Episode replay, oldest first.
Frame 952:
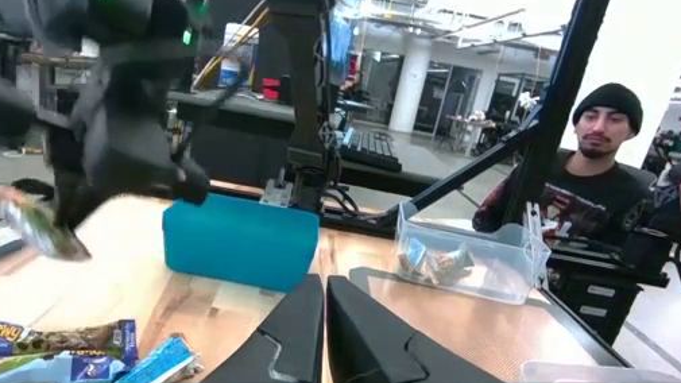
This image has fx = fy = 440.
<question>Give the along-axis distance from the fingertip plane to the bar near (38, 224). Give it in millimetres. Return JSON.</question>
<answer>{"answer_mm": 243}</answer>
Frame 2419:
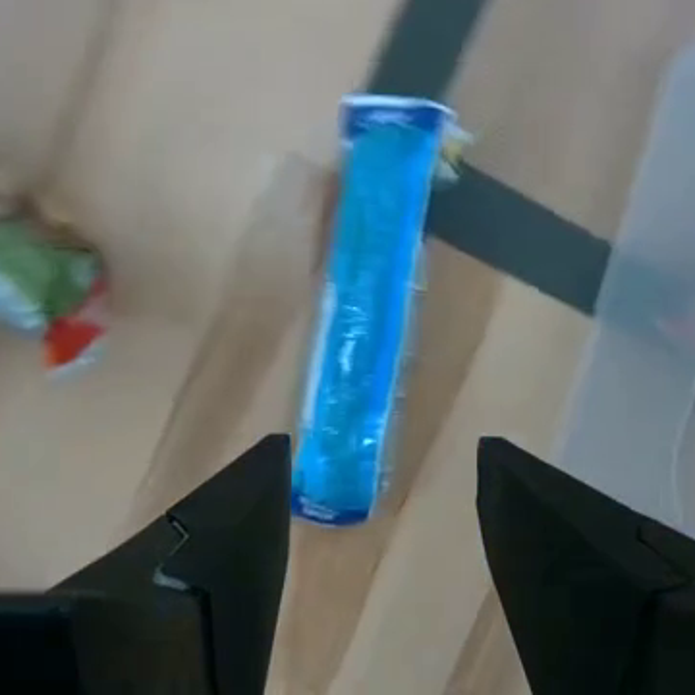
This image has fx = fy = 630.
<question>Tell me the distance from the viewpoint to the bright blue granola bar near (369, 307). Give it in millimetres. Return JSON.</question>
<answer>{"answer_mm": 177}</answer>
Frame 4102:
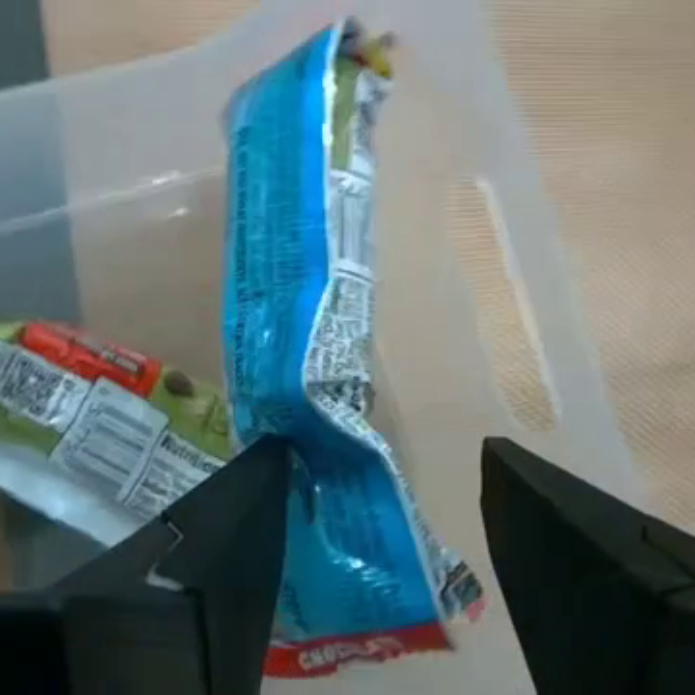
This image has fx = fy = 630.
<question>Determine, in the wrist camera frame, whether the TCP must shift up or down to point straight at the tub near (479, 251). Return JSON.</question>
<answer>{"answer": "up"}</answer>
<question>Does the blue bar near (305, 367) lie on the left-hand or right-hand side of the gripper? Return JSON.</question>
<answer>{"answer": "left"}</answer>
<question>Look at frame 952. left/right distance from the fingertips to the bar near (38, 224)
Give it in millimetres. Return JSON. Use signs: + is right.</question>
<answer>{"right_mm": -217}</answer>
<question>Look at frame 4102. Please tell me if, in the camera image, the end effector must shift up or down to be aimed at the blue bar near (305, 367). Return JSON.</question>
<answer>{"answer": "up"}</answer>
